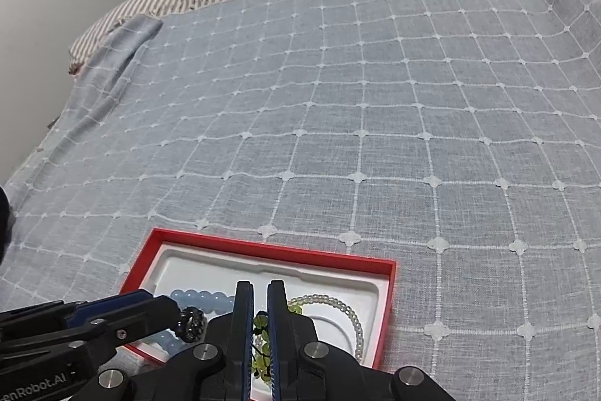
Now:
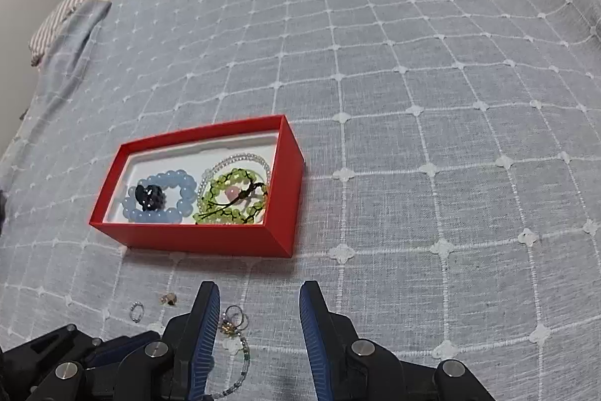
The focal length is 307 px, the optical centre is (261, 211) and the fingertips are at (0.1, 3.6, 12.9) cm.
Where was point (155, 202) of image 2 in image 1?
[195, 335]
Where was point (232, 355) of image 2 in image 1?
out of view
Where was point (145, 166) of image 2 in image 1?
[182, 265]
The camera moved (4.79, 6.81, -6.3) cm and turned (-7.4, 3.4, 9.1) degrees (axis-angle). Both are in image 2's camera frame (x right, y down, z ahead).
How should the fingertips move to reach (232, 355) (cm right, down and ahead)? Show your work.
Same point in image 1: out of view, so can't triangulate
Depth: about 20.2 cm
Right of the camera: about -2.0 cm
Down from the camera: about 10.3 cm
From the fingertips = (right, down, depth) - fingertips = (-2.0, 10.3, 20.2) - (0.1, 3.6, 12.9) = (-2.1, 6.7, 7.3) cm
Would the fingertips close on that exact spot? no
